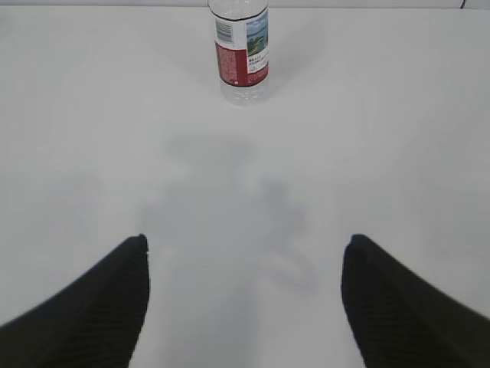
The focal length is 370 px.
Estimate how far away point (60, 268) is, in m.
0.365
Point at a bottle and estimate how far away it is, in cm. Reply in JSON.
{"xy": [240, 19], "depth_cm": 38.1}
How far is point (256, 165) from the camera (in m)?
0.424
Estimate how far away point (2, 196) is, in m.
0.415
